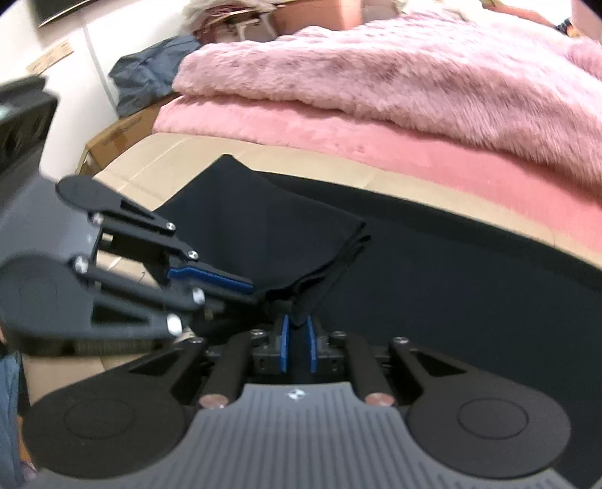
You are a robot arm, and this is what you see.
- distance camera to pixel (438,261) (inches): 7.5
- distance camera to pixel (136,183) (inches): 17.0
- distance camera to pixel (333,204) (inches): 9.8
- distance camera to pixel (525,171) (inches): 9.1
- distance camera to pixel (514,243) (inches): 7.1
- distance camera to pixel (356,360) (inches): 3.0
